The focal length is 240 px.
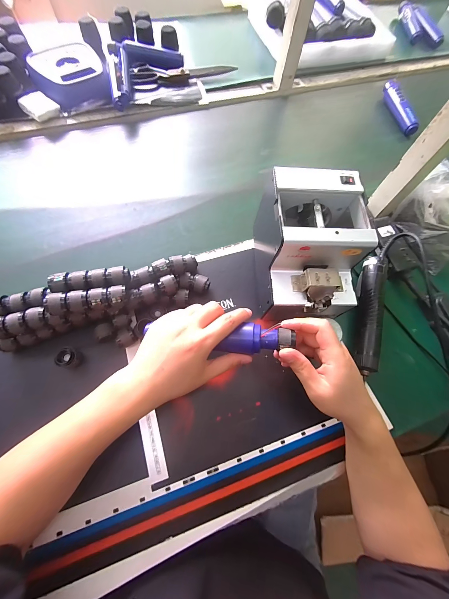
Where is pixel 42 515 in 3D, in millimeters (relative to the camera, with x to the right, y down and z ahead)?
(-194, 230, 255)

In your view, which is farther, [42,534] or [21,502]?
[42,534]

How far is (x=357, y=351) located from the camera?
0.382 metres

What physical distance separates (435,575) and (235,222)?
55.1 centimetres

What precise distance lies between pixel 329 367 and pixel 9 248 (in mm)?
554

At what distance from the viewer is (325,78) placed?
26.64 inches

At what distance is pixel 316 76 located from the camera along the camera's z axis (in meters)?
0.673

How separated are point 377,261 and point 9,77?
85.0cm

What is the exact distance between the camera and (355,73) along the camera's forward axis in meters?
0.691

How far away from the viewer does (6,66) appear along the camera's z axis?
518 mm

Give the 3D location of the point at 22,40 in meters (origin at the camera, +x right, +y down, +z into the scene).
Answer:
(-0.473, -0.605, 0.561)

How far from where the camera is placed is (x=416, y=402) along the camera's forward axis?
380 mm

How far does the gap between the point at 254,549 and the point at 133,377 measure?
13.72 inches

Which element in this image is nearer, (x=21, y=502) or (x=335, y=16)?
(x=21, y=502)

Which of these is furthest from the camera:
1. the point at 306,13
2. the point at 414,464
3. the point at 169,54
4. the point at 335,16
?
the point at 414,464

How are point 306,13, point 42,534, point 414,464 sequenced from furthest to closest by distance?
point 414,464 > point 306,13 > point 42,534

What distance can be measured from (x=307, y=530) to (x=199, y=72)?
1.042m

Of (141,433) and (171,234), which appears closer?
(141,433)

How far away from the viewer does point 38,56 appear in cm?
56.2

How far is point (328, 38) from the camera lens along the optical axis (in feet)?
2.188

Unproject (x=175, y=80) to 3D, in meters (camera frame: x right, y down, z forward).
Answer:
(-0.127, -0.566, 0.621)

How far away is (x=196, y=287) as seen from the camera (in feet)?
1.273

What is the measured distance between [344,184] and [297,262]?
12.1 centimetres
